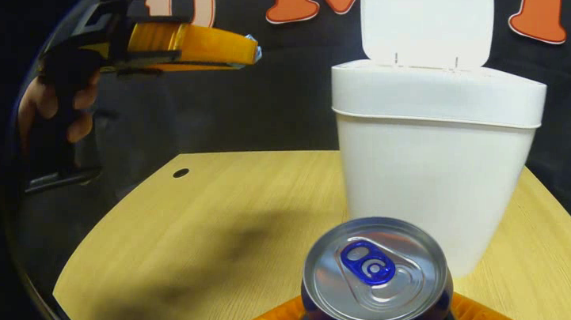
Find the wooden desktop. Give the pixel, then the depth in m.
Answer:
(199, 234), 0.477 m

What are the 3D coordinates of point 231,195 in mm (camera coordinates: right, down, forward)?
(-132, 91, 602)

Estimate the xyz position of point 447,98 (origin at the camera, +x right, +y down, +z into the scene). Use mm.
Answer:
(117, -58, 162)

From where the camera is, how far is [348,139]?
0.236m

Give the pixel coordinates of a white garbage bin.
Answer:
(432, 163)

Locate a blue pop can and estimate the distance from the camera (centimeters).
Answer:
[376,281], 7.8 centimeters

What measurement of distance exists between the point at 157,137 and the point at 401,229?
38.46 inches

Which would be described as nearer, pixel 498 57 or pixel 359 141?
pixel 359 141

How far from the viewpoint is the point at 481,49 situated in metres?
0.282

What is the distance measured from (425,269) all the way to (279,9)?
2.050ft

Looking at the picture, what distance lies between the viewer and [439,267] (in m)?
0.076

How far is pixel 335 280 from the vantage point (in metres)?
0.087

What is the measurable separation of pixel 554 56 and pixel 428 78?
577mm

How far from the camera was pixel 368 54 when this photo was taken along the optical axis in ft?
1.205

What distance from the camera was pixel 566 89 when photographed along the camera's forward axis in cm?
33.2

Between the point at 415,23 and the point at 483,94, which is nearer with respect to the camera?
the point at 483,94

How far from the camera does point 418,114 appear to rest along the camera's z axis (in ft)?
0.592

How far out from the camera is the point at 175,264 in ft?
1.323

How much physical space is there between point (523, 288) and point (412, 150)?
27.7 cm

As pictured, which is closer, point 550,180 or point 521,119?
point 521,119
